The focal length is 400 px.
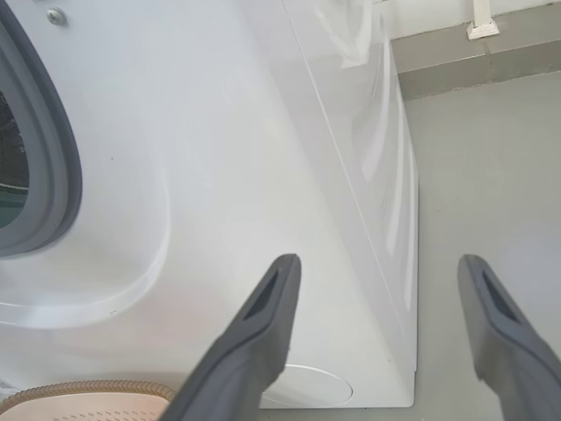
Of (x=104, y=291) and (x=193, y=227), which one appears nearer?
(x=193, y=227)

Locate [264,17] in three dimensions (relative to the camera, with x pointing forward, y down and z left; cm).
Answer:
(16.9, -8.1, 0.7)

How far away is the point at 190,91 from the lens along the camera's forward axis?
185 mm

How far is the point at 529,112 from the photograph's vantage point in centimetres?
63.9

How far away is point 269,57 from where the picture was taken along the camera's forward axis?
0.561 ft

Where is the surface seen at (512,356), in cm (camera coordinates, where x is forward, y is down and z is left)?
(6.9, 2.8, -4.3)

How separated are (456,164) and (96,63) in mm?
565

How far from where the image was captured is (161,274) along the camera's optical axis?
0.291 metres

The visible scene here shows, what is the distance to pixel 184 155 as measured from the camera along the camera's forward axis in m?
0.212

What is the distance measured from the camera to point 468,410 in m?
0.355

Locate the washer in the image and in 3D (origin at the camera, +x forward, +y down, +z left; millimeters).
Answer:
(229, 114), at (186, -43, 22)

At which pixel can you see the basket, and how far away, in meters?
(68, 417), 0.454 meters

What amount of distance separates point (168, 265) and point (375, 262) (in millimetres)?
141

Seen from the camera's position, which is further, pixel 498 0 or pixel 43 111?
pixel 498 0

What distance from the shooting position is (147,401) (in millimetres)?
394

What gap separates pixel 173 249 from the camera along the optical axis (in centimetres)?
26.8

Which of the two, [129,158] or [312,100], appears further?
[129,158]

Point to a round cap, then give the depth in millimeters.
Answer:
(314,385), 374 millimeters

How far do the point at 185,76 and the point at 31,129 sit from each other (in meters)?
0.118

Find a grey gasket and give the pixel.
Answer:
[55, 178]

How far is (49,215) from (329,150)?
19.9 cm
